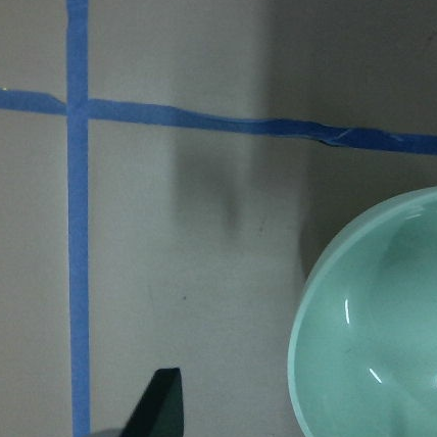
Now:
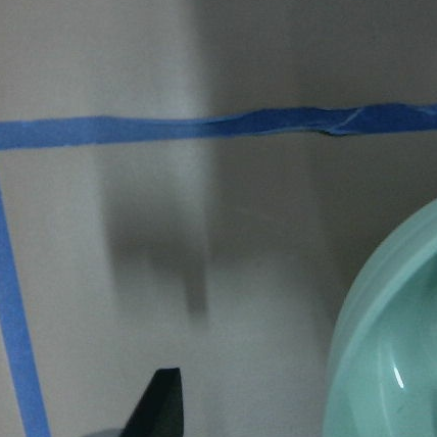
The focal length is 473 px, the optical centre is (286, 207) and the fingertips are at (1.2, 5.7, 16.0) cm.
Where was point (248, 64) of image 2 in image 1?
[279, 85]
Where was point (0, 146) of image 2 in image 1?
[94, 116]
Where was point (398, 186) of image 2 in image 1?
[369, 187]
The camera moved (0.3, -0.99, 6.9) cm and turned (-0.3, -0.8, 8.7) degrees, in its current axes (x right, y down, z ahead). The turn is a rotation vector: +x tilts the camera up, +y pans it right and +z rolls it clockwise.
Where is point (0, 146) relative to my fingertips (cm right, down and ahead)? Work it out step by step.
In image 1: (94, 116)
Lens distortion: small
With the camera's turn undone = (94, 116) rotated by (0.3, 0.8, -8.7) degrees = (90, 143)
Shift in x = 90 - 0 = 90 px
Pixels from centre = 90 - 286 = -196 px
Depth = (focal length · move right - pixels from centre · move ahead) / shift = (473 · 0.3 - (-196) · 6.9) / 90 = (141.9 - (-1352.4)) / 90 = 1494.3 / 90 = 16.6 cm
Right of the camera = (x - centre x) · depth / focal length = (0 - 286) · 16.6 / 473 = -10.0 cm
Down from the camera = (y - centre y) · depth / focal length = (146 - 207) · 16.6 / 473 = -2.1 cm
From the fingertips = (right, down, depth) - fingertips = (-10.0, -2.1, 16.6) - (1.2, 5.7, 16.0) = (-11.2, -7.8, 0.6) cm
Between the fingers? no
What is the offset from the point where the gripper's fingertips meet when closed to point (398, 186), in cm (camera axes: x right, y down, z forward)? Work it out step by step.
In image 1: (369, 187)
Lens distortion: small
With the camera's turn undone = (369, 187) rotated by (0.3, 0.8, -8.7) degrees = (372, 172)
Shift in x = 372 - 398 = -26 px
Pixels from centre = 372 - 286 = 86 px
Depth = (focal length · move right - pixels from centre · move ahead) / shift = (473 · 0.3 - 86 · 6.9) / (-26) = (141.9 - 593.4) / (-26) = -451.5 / (-26) = 17.4 cm
Right of the camera = (x - centre x) · depth / focal length = (398 - 286) · 17.4 / 473 = 4.1 cm
Down from the camera = (y - centre y) · depth / focal length = (186 - 207) · 17.4 / 473 = -0.8 cm
From the fingertips = (right, down, depth) - fingertips = (4.1, -0.8, 17.4) - (1.2, 5.7, 16.0) = (2.9, -6.5, 1.4) cm
Between the fingers? no
